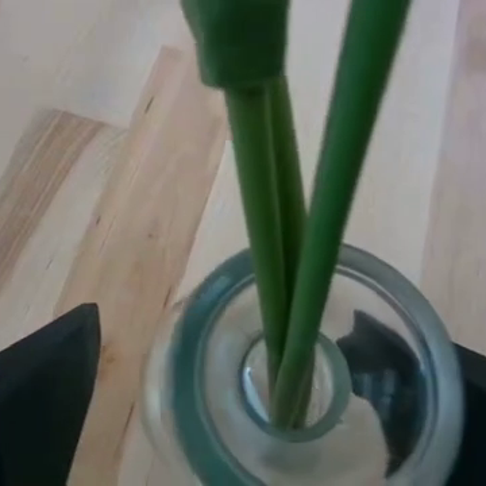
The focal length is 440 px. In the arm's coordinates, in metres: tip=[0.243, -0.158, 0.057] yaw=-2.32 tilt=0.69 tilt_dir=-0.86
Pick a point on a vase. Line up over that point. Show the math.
Vase: at (212, 362)
Going straight down, the gripper lands at: (226, 323)
Offset right in the picture ≈ -0.009 m
Offset up in the picture ≈ -0.012 m
Picture right, in the arm's axes = (cos(yaw), sin(yaw)) = (cos(-2.32), sin(-2.32)) = (-0.681, -0.732)
Picture up, in the arm's axes = (-sin(yaw), cos(yaw)) = (0.732, -0.681)
Move = offset right × picture right + offset up × picture up = -0.009 × (-0.681, -0.732) + (-0.012) × (0.732, -0.681) = (-0.003, 0.015) m
Goal = tip + move = (0.243, -0.158) + (-0.003, 0.015) = (0.240, -0.143) m
Length of the move = √((-0.003)² + 0.015²) = 0.015 m
Lined up before the move (within 0.02 m)? 0.015 < 0.02, so yes
